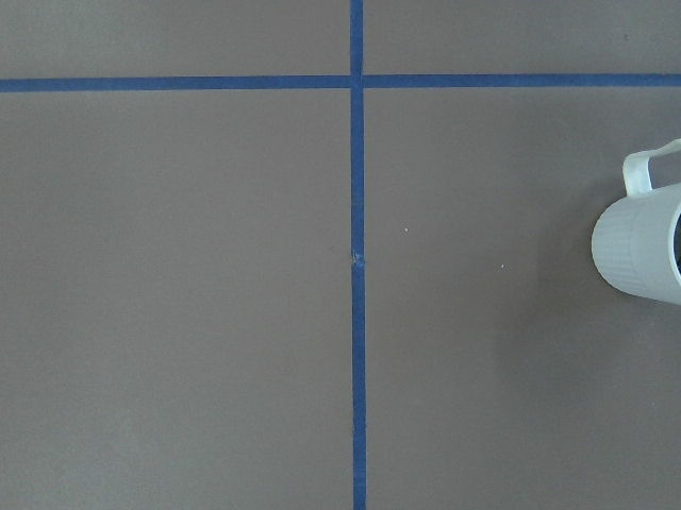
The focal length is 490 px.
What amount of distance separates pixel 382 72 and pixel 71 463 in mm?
384

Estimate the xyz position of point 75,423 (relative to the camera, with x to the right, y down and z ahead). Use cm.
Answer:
(-20.5, 12.8, 38.1)

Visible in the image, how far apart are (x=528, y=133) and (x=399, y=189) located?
0.349 ft

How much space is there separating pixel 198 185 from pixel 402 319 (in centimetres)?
18.7

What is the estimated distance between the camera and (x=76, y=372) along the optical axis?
38.0 cm

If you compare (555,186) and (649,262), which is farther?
(555,186)

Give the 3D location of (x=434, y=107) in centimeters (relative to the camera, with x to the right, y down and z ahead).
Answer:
(7.1, -11.4, 37.6)

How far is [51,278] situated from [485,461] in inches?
14.24

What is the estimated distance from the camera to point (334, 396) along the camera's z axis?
1.244 feet

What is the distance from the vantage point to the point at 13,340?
38.0 centimetres

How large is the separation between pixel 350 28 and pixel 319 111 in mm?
67

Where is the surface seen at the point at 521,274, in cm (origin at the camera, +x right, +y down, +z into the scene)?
(13.8, 1.3, 37.8)

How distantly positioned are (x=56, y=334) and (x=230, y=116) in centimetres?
21.4

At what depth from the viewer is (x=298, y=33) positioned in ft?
1.23

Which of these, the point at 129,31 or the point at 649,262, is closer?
the point at 649,262

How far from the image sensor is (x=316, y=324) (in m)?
0.38

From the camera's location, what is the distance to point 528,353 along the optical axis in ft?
1.24

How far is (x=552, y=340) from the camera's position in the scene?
378 millimetres

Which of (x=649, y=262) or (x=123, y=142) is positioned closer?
(x=649, y=262)

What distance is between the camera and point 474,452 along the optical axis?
0.38 m

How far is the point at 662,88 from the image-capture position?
375 mm
